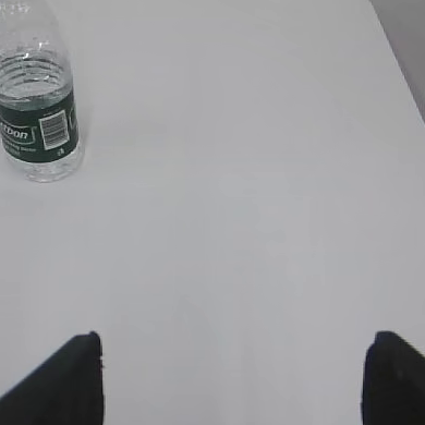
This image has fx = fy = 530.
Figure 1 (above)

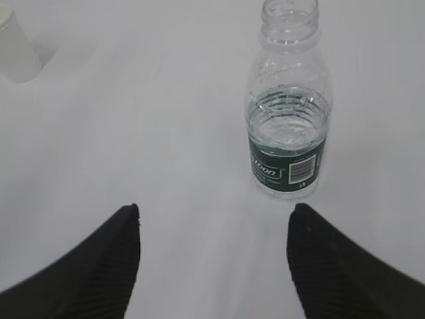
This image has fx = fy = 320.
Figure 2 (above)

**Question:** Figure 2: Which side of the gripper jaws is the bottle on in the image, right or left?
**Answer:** right

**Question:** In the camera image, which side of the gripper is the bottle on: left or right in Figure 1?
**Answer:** left

